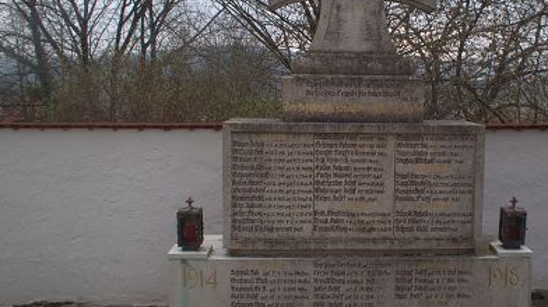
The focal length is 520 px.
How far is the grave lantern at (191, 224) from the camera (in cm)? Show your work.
Opposite edges: (190, 197), (191, 251)
Actual size ≈ 39.7 cm
Size in the image = √((191 − 190)² + (251 − 197)²) = 54 px
Distance = focal length × actual size ÷ size in the image = 520 × 39.7 ÷ 54 = 382.3 cm
